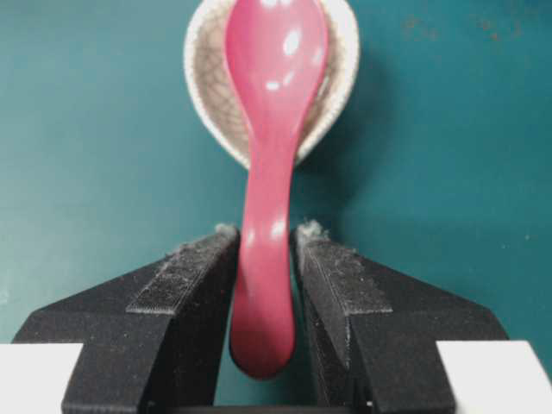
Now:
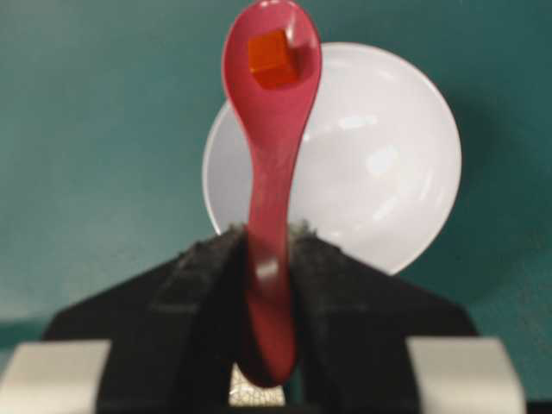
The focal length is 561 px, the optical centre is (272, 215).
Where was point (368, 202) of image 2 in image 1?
out of view
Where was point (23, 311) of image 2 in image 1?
out of view
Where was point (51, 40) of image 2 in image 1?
out of view
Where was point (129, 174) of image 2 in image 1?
out of view
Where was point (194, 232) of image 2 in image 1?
out of view
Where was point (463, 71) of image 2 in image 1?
out of view
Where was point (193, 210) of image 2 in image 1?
out of view
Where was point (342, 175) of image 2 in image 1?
out of view
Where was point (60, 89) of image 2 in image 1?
out of view
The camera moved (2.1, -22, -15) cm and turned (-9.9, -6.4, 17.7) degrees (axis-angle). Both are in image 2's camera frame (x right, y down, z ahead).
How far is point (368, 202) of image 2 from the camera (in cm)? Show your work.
Match in image 1: out of view, so can't triangulate
Depth by eye ≈ 36.8 cm
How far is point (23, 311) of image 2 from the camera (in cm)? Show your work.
Match in image 1: out of view, so can't triangulate
Depth by eye ≈ 43.5 cm
